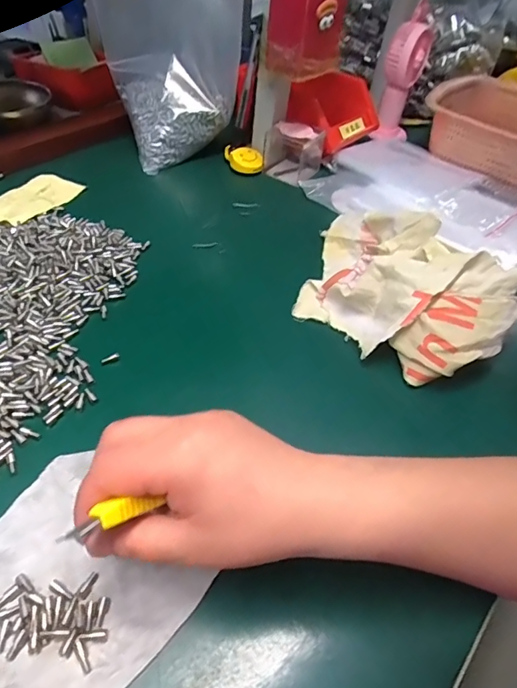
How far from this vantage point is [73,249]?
46.0 centimetres

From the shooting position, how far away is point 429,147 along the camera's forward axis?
0.701 metres

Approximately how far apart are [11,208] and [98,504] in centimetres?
40.5

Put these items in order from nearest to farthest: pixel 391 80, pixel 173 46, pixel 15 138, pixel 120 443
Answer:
pixel 120 443 → pixel 173 46 → pixel 15 138 → pixel 391 80

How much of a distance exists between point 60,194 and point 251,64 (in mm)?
273

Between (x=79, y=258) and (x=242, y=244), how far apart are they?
0.165 meters

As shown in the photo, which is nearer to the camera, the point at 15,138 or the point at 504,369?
the point at 504,369

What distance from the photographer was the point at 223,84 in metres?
0.589

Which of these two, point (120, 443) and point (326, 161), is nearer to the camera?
point (120, 443)

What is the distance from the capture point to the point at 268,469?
0.768 feet

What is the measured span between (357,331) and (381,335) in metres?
0.024

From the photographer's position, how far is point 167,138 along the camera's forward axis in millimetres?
601

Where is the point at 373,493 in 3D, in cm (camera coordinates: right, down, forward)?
(5.7, 7.3, 24.2)

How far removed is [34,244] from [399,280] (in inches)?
13.07

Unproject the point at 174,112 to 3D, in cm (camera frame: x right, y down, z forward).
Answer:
(-10.3, -28.4, 59.2)

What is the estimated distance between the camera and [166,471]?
8.81 inches

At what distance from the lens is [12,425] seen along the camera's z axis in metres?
0.332

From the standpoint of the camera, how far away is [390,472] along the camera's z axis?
25.3cm

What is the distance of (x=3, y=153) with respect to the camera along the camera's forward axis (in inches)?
24.99

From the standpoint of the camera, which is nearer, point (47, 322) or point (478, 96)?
point (47, 322)

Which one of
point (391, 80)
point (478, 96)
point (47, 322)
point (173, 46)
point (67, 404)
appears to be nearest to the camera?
point (67, 404)

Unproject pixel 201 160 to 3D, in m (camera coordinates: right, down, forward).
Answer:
(-0.076, -0.242, 0.638)

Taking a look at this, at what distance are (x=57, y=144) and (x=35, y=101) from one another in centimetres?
5.7
